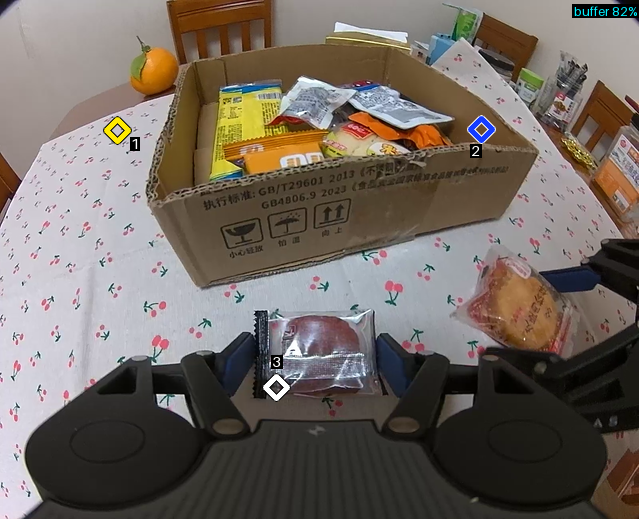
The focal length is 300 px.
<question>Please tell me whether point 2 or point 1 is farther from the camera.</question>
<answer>point 1</answer>
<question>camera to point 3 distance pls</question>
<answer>around 13.3cm</answer>
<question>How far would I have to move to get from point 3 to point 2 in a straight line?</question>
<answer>around 25.4cm</answer>
